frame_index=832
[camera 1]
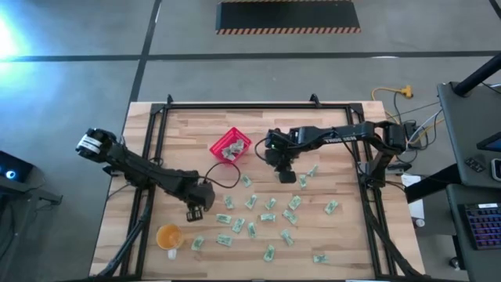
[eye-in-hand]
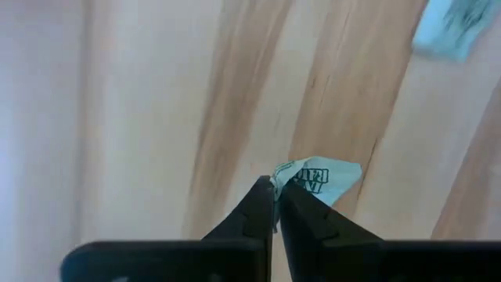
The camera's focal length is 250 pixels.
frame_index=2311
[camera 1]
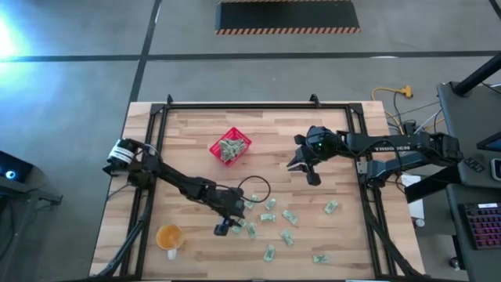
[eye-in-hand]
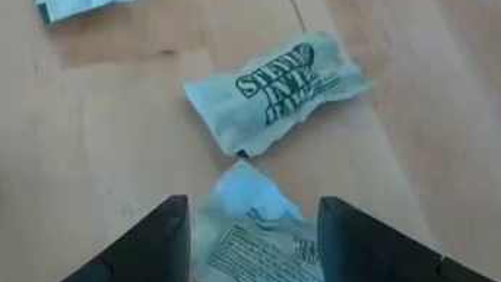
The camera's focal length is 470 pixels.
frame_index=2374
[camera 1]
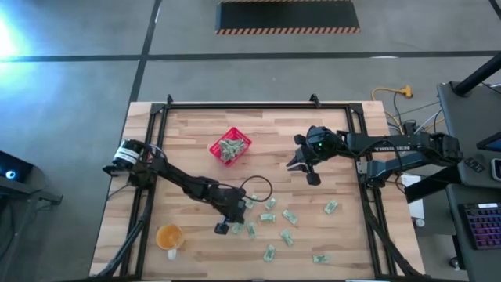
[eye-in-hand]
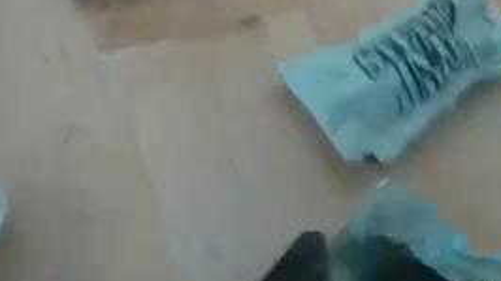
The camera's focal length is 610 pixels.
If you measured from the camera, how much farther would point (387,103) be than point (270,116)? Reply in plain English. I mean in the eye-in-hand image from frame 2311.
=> 0.9 in farther.
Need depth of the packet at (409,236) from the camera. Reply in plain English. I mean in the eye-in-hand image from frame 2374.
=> About 4.3 in from the camera.
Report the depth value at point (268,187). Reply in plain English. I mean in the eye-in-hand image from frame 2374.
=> Estimated at 4.5 in.
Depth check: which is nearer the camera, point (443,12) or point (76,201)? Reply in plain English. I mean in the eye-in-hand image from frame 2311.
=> Closer: point (76,201)
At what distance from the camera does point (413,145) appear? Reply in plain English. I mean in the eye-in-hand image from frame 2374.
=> The camera is 4.8 in from point (413,145).
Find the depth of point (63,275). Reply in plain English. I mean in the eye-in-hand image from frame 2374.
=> 4.0 in from the camera.
